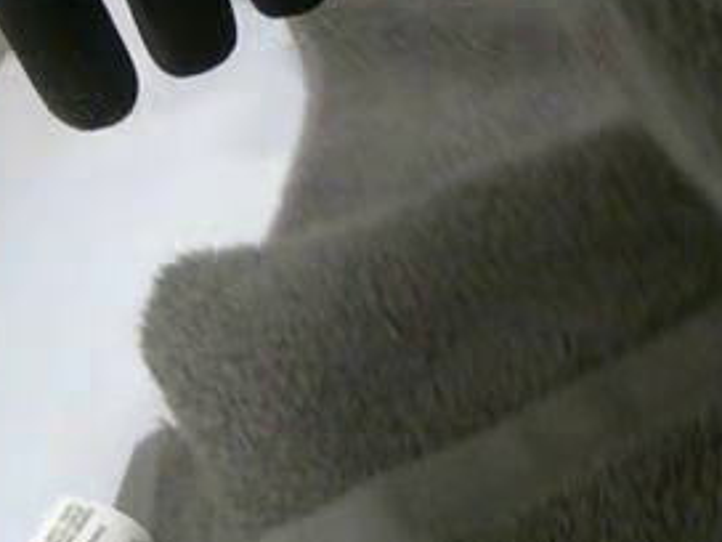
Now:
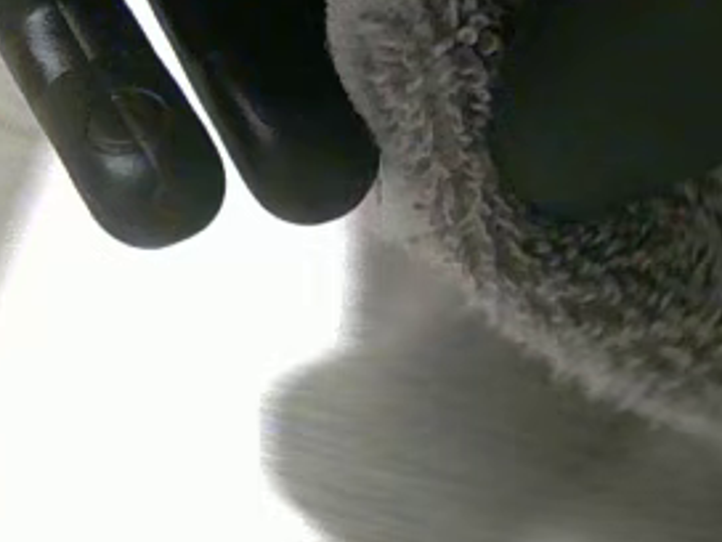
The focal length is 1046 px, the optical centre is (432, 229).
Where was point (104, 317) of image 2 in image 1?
[36, 194]
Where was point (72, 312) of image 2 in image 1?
[7, 182]
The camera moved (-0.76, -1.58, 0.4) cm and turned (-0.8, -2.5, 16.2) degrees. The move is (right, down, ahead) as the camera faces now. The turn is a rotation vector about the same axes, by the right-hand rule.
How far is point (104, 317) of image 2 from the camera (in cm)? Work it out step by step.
Match in image 1: (36, 194)
Lens distortion: small
With the camera's turn undone = (36, 194) rotated by (0.8, 2.5, -16.2) degrees = (91, 284)
Disparity in y = 284 - 317 = -33 px
Pixels from centre = 284 - 229 = 55 px
Depth = (focal length * move down - pixels from centre * move ahead) / disparity = (1046 * (-1.58) - 55 * 0.4) / (-33) = (-1652.68 - 22) / (-33) = -1674.68 / (-33) = 50.7 cm
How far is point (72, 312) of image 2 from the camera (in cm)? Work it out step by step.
Match in image 1: (7, 182)
Lens distortion: small
With the camera's turn undone = (7, 182) rotated by (0.8, 2.5, -16.2) degrees = (60, 281)
Disparity in y = 281 - 312 = -31 px
Pixels from centre = 281 - 229 = 52 px
Depth = (focal length * move down - pixels from centre * move ahead) / disparity = (1046 * (-1.58) - 52 * 0.4) / (-31) = (-1652.68 - 20.8) / (-31) = -1673.48 / (-31) = 54.0 cm
